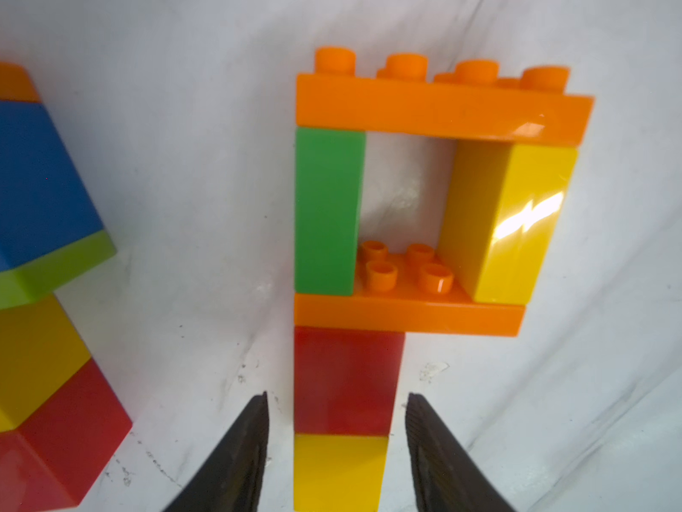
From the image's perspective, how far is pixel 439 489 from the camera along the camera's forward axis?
0.072 meters

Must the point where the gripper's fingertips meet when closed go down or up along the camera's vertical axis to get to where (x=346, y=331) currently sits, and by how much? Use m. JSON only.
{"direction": "up", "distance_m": 0.028}

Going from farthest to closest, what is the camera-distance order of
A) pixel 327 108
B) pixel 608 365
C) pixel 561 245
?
1. pixel 608 365
2. pixel 561 245
3. pixel 327 108

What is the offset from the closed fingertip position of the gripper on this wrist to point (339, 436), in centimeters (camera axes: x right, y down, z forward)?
(0.0, 0.8, 0.1)

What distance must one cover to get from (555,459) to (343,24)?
20.3cm

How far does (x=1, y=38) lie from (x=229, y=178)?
69 mm

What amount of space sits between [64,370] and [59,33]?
0.354 ft

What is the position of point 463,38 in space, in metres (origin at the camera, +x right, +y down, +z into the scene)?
(0.034, -0.057, 0.080)

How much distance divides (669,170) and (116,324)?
0.674 ft

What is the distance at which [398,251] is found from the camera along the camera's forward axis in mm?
104

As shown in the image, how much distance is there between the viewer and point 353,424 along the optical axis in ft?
0.312

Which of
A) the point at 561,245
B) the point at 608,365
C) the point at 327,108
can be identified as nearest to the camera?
the point at 327,108

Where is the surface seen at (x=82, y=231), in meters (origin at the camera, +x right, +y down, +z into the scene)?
(-0.084, -0.007, 0.092)

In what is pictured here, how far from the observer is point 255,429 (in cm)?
8.0

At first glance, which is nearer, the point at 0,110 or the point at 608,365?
the point at 0,110

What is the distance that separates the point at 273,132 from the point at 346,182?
36 mm

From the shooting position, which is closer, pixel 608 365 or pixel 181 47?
pixel 181 47

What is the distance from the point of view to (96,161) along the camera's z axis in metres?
0.091

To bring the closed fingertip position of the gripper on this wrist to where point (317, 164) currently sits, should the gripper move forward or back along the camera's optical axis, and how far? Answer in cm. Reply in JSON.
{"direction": "back", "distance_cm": 3.1}

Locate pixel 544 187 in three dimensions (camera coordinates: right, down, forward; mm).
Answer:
(49, -16, 69)

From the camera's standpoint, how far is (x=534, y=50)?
8.1 cm

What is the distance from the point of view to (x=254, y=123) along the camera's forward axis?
8.7cm

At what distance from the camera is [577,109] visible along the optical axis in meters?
0.062

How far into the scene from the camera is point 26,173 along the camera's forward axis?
7.9 cm

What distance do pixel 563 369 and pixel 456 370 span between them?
4.6cm

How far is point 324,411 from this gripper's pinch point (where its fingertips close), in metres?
0.006

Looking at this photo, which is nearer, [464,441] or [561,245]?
[561,245]
